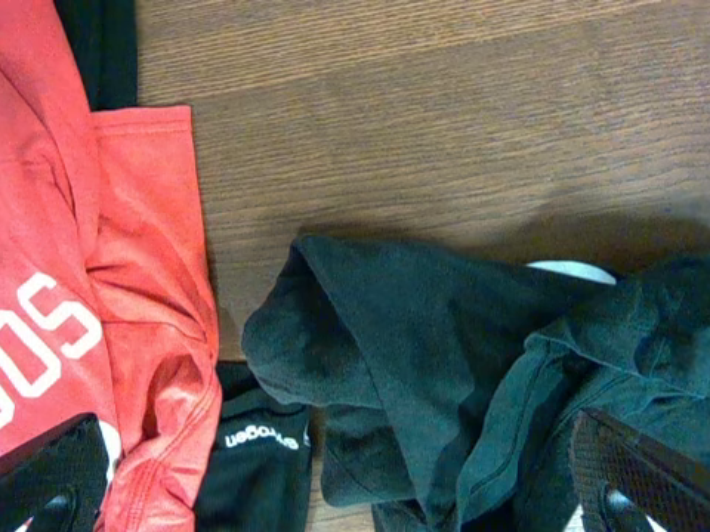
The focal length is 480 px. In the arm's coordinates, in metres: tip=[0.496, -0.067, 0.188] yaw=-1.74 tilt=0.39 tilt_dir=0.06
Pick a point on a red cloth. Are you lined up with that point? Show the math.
Red cloth: pixel (42, 324)
Spot straight below the gripper: (367, 311)
Error right in the picture ≈ -0.187 m
Error up in the picture ≈ -0.015 m
Picture right, in the arm's axes = (cos(yaw), sin(yaw)) = (cos(-1.74), sin(-1.74)) = (-0.168, -0.986)
Picture up, in the arm's axes = (-sin(yaw), cos(yaw)) = (0.986, -0.168)
Move = error right × picture right + error up × picture up = -0.187 × (-0.168, -0.986) + (-0.015) × (0.986, -0.168) = (0.017, 0.187) m
New position = tip + move = (0.496, -0.067) + (0.017, 0.187) = (0.513, 0.120) m
Length of the move = √(0.017² + 0.187²) = 0.188 m
Lined up (within 0.02 m)? 0.188 ≥ 0.02, so no
